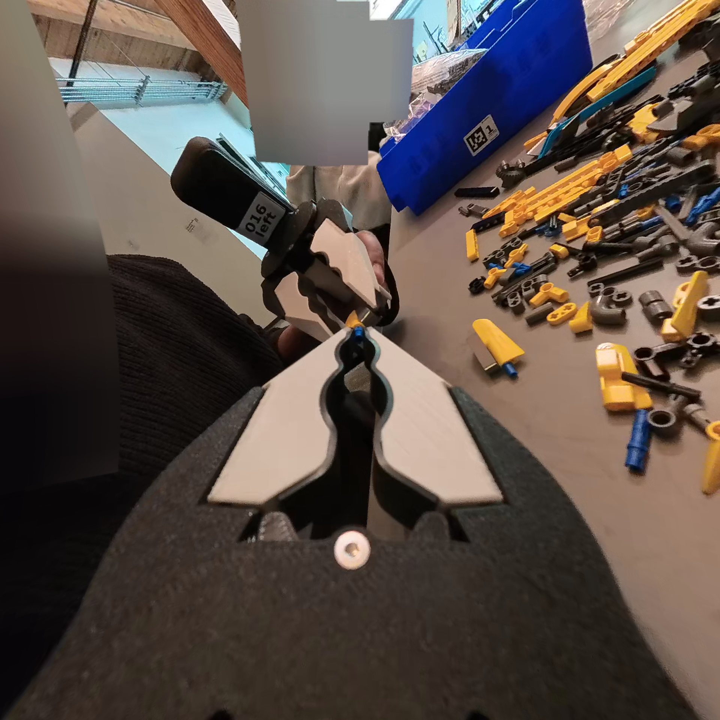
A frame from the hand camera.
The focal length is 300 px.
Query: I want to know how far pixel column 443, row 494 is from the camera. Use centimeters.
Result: It's about 6.5 centimeters away.
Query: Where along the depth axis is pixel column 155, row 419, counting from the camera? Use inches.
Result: 8.9 inches.
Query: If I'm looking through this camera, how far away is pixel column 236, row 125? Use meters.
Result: Roughly 4.765 meters.
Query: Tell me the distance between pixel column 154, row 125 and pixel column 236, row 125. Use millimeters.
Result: 1644 millimeters
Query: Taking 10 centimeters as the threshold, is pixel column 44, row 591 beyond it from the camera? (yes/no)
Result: Yes
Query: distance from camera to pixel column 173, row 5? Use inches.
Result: Roughly 53.8 inches.
